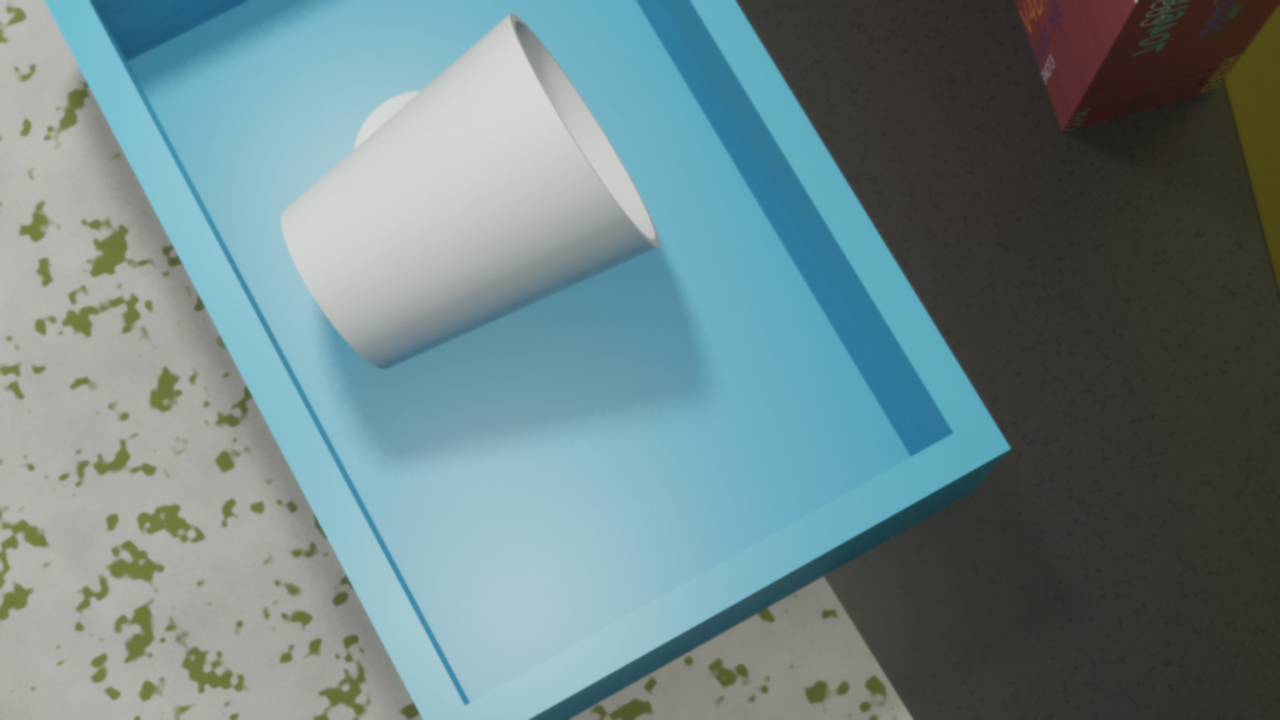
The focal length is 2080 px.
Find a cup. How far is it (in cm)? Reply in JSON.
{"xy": [467, 205], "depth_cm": 64.7}
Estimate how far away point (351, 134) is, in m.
0.753
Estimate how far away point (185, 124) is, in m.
0.753
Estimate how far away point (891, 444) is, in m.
0.725
